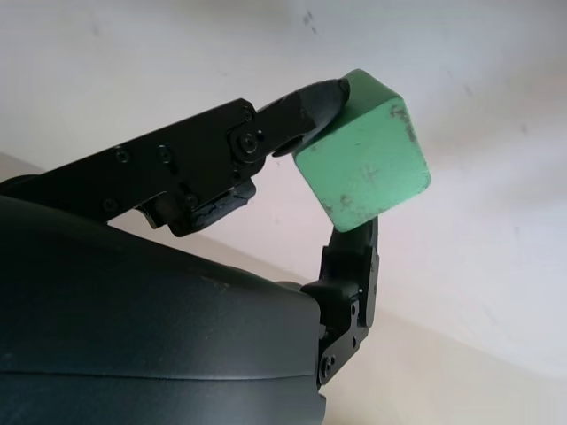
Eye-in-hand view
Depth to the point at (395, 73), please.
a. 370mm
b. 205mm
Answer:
b
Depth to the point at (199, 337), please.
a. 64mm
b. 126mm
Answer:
a
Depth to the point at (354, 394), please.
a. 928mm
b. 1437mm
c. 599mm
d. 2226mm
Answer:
c
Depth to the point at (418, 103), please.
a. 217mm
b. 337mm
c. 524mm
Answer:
a
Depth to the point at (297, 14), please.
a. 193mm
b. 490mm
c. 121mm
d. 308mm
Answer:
a
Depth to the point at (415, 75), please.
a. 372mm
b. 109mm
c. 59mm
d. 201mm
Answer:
d
